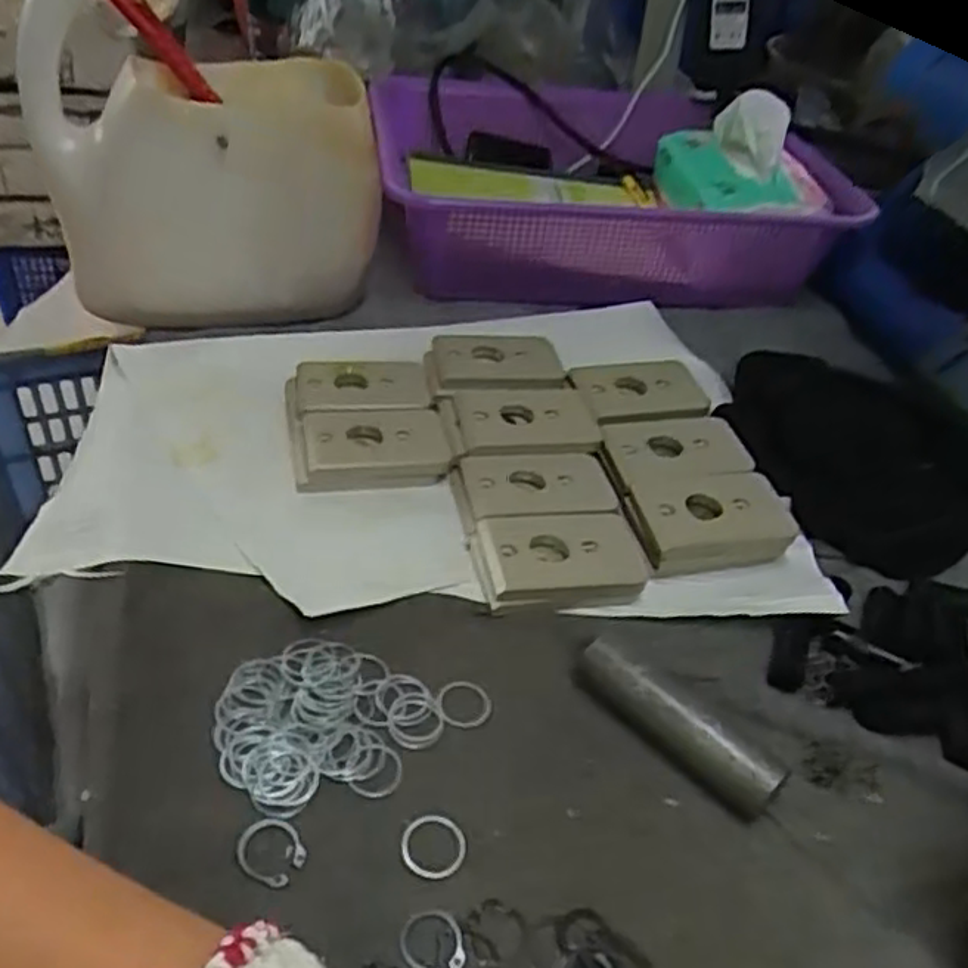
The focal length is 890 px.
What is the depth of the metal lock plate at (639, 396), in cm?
54.7
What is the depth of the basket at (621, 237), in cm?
71.0
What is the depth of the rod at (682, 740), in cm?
37.0
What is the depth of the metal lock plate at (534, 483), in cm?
48.2
